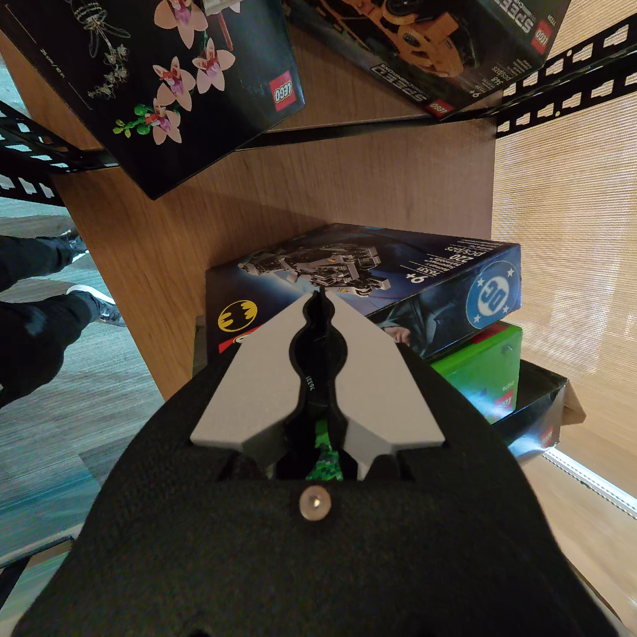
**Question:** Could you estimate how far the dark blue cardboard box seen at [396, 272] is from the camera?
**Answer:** Roughly 16.8 centimeters

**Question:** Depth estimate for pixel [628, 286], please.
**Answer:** Roughly 35.3 centimeters

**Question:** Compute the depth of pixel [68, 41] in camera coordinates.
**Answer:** Roughly 17.3 centimeters

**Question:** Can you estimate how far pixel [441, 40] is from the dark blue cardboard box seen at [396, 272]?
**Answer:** Roughly 27.9 centimeters

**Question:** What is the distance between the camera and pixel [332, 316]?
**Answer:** Roughly 10.9 centimeters

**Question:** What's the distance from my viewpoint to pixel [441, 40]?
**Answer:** Roughly 26.8 centimeters

